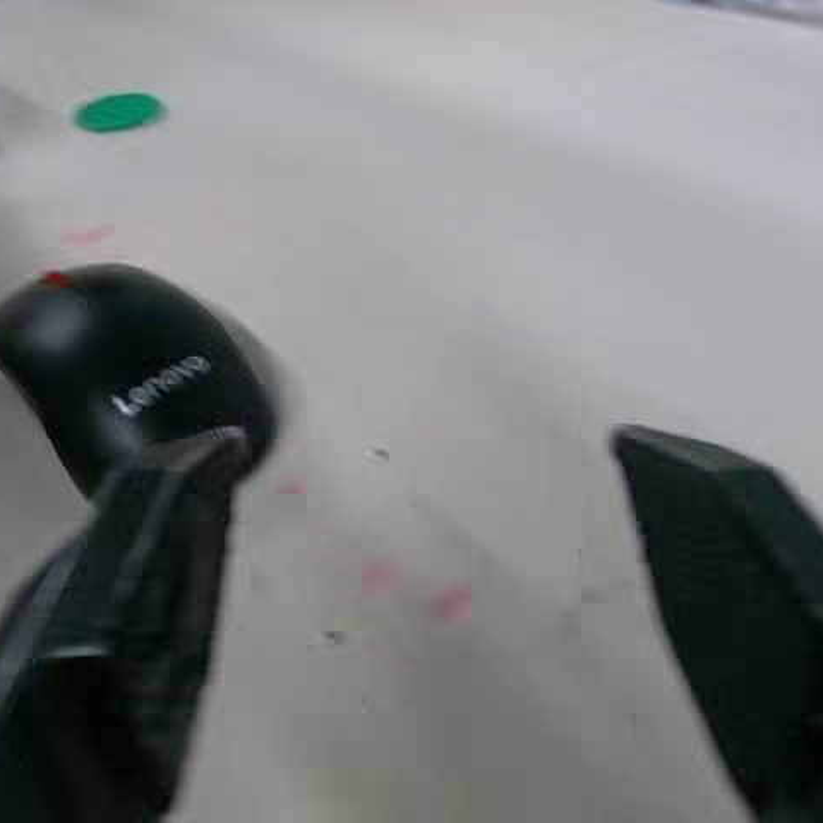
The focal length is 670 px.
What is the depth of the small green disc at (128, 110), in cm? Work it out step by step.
Real size ≈ 5.3 cm
Edges: (74, 118), (162, 106)
Size in the image = √((162 - 74)² + (118 - 106)²) = 89 px
Distance from the camera = focal length × real size / size in the image = 670 × 5.3 / 89 = 39.9 cm
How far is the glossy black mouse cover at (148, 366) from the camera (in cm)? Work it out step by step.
Real size ≈ 5.9 cm
Edges: (48, 436), (217, 319)
Size in the image = √((217 - 48)² + (436 - 319)²) = 206 px
Distance from the camera = focal length × real size / size in the image = 670 × 5.9 / 206 = 19.2 cm
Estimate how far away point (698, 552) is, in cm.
7.6
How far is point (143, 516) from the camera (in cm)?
6.8
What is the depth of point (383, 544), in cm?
16.7
